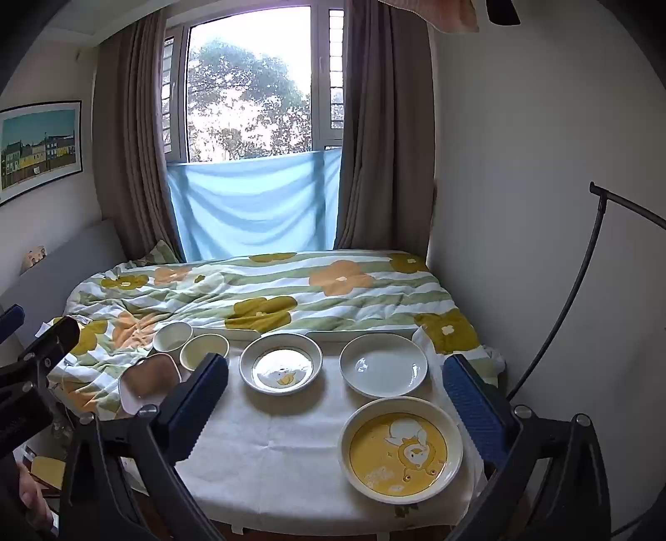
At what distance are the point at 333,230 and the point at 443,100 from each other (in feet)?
3.497

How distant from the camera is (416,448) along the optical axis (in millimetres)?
333

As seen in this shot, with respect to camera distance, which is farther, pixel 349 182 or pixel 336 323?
pixel 349 182

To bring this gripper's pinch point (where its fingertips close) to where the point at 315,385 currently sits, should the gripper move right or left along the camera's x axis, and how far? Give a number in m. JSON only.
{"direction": "left", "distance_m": 0.040}

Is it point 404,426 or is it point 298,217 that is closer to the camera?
point 404,426

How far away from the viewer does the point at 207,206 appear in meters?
1.493

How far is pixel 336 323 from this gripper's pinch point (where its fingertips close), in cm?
80.8

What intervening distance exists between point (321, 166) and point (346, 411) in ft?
4.685

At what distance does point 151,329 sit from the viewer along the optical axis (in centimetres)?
89.1

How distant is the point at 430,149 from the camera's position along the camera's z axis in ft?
4.008

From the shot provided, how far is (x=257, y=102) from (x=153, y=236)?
1.137 m

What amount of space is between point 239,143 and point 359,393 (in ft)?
5.165

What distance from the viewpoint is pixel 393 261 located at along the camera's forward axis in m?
1.318

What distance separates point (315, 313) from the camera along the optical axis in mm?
972

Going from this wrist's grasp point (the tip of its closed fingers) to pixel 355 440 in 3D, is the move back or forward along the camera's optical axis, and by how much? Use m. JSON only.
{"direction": "forward", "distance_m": 0.223}

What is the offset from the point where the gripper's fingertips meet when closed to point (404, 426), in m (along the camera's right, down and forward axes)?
(0.116, 0.204, 0.243)

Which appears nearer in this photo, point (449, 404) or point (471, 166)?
point (449, 404)

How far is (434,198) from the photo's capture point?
4.409 feet

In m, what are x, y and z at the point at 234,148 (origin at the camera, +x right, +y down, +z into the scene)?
(-0.642, -0.867, 1.378)

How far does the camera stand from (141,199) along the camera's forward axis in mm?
1273

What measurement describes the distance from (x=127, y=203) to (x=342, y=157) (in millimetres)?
1469

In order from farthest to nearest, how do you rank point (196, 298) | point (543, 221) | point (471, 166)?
point (196, 298)
point (471, 166)
point (543, 221)

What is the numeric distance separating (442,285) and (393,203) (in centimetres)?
56.2

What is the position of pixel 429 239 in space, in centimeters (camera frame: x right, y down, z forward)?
(57.5, -27.1, 146.9)

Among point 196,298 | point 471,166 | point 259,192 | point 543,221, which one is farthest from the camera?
point 259,192

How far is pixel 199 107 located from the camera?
1.197 metres

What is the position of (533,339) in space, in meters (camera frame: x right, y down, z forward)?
(0.648, 0.181, 0.640)
